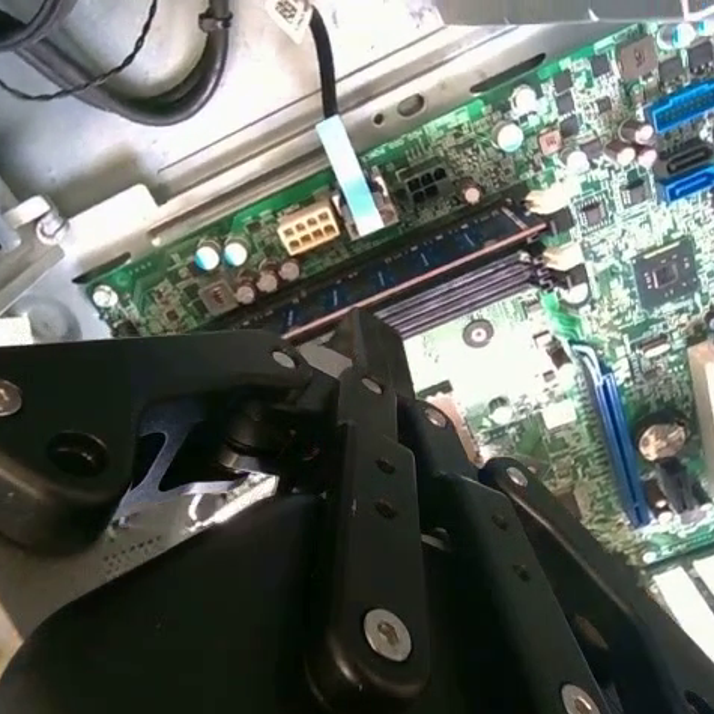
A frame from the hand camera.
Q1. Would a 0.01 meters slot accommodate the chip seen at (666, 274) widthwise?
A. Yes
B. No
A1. B.

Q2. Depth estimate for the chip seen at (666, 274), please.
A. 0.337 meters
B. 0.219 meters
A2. B.

